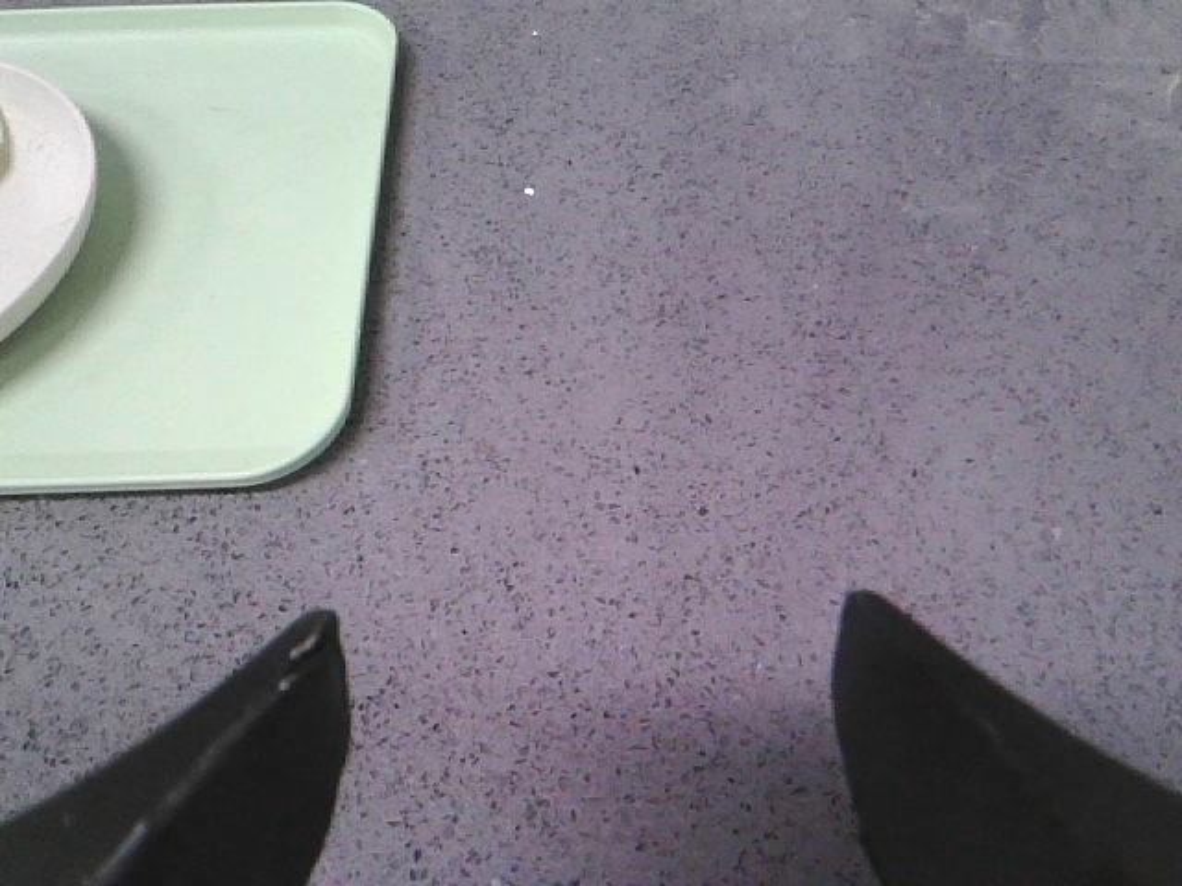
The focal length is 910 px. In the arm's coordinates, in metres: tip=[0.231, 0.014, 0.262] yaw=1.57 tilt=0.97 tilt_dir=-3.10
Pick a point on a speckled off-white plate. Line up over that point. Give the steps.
Speckled off-white plate: pixel (47, 146)
Spot straight below the gripper: (648, 874)
Error right in the picture ≈ -0.239 m
Error up in the picture ≈ 0.282 m
Picture right, in the arm's axes = (cos(yaw), sin(yaw)) = (cos(1.57), sin(1.57)) = (0.001, 1.000)
Picture up, in the arm's axes = (-sin(yaw), cos(yaw)) = (-1.000, 0.001)
Move = error right × picture right + error up × picture up = -0.239 × (0.001, 1.000) + 0.282 × (-1.000, 0.001) = (-0.282, -0.239) m
Goal = tip + move = (0.231, 0.014) + (-0.282, -0.239) = (-0.051, -0.225) m
Length of the move = √((-0.282)² + (-0.239)²) = 0.370 m
Lined up before the move (within 0.02 m)? 0.370 ≥ 0.02, so no
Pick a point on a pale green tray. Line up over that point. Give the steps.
Pale green tray: pixel (187, 359)
Spot straight below the gripper: (648, 874)
Error right in the picture ≈ -0.160 m
Error up in the picture ≈ 0.174 m
Picture right, in the arm's axes = (cos(yaw), sin(yaw)) = (cos(1.57), sin(1.57)) = (0.001, 1.000)
Picture up, in the arm's axes = (-sin(yaw), cos(yaw)) = (-1.000, 0.001)
Move = error right × picture right + error up × picture up = -0.160 × (0.001, 1.000) + 0.174 × (-1.000, 0.001) = (-0.174, -0.160) m
Goal = tip + move = (0.231, 0.014) + (-0.174, -0.160) = (0.057, -0.146) m
Length of the move = √((-0.174)² + (-0.160)²) = 0.236 m
Lined up before the move (within 0.02 m)? 0.236 ≥ 0.02, so no
